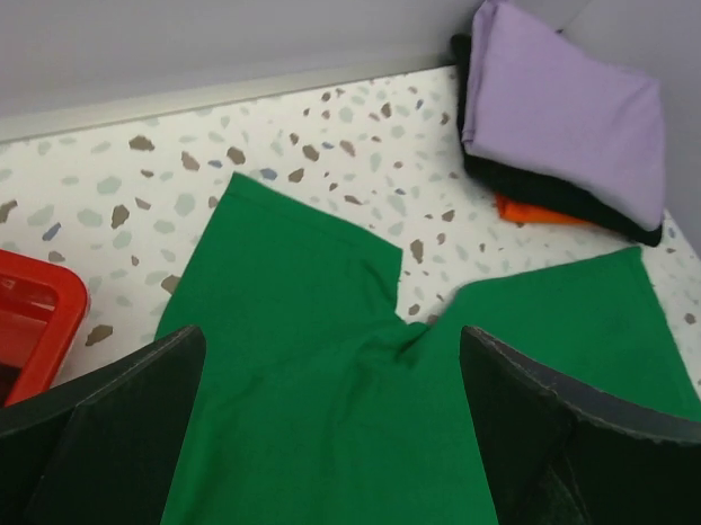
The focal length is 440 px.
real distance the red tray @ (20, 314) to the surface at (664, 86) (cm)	75.7
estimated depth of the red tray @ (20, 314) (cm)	28.5
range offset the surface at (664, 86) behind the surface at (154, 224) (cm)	23.9
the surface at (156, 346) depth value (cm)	12.0
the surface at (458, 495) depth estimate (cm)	34.1
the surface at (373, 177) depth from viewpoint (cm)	43.4
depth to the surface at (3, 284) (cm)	24.5
